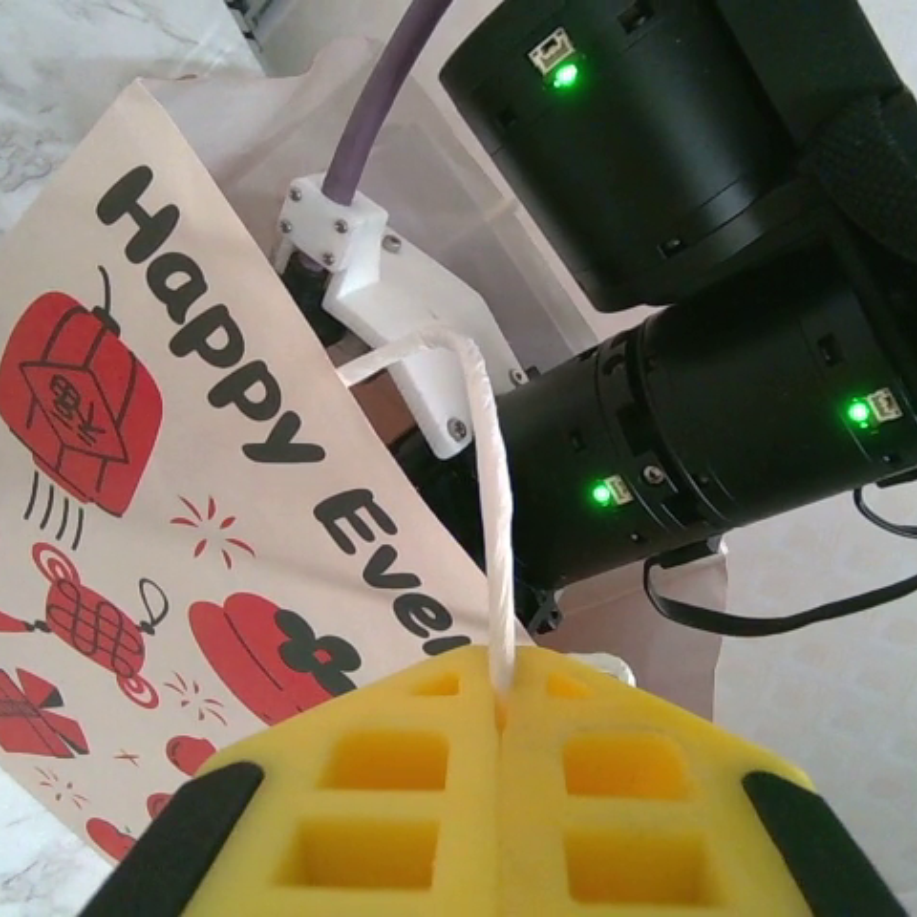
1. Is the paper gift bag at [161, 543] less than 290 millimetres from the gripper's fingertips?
yes
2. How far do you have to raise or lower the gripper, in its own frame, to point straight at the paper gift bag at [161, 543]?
41 millimetres down
